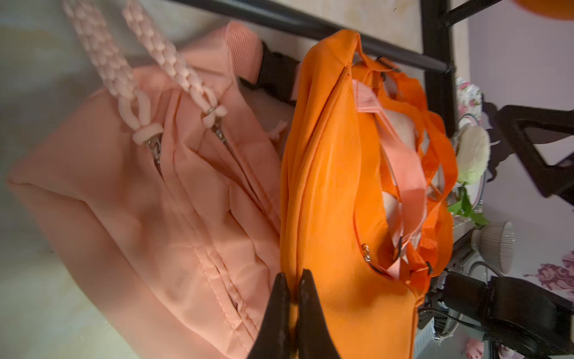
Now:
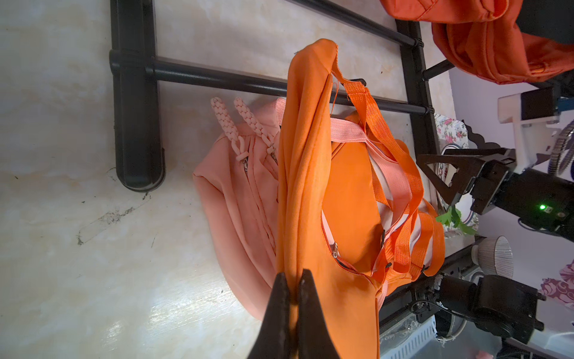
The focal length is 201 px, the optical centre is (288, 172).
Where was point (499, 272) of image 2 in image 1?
[502, 260]
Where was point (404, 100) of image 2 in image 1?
[420, 50]
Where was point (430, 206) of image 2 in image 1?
[439, 193]
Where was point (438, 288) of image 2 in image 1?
[441, 287]
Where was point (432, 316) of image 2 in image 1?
[432, 318]
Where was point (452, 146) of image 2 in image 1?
[468, 118]
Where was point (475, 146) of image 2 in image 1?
[487, 118]
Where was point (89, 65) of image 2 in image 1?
out of view
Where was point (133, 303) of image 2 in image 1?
out of view
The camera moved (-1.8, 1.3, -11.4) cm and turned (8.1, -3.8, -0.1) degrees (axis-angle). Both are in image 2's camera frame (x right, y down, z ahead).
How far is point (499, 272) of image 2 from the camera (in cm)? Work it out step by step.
Same point in image 1: (502, 260)
Lens distortion: small, but non-square pixels can throw off triangulation
Depth ≈ 52.7 cm
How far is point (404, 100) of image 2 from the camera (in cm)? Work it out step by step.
Same point in image 1: (420, 50)
Lens distortion: small, but non-square pixels can throw off triangulation
Depth ≈ 48.8 cm
